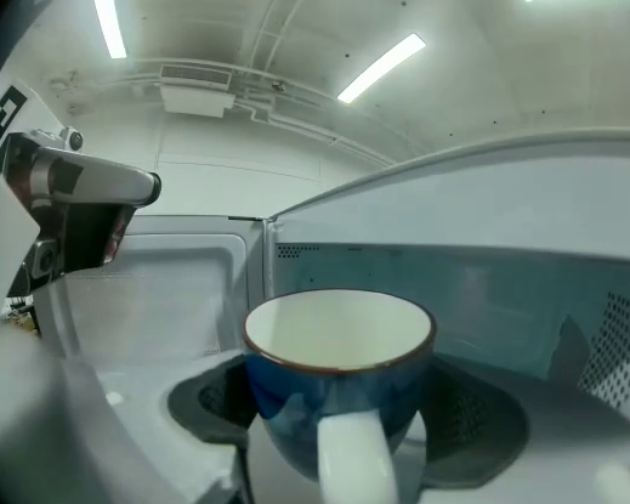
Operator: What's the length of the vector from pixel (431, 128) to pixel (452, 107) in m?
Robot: 0.84 meters
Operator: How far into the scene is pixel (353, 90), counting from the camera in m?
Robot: 1.80 meters
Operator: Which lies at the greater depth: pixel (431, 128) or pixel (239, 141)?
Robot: pixel (431, 128)
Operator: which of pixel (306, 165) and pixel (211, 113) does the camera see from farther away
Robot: pixel (306, 165)
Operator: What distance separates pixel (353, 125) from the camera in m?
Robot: 3.44 meters
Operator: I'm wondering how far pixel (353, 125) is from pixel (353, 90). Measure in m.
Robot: 1.82 meters
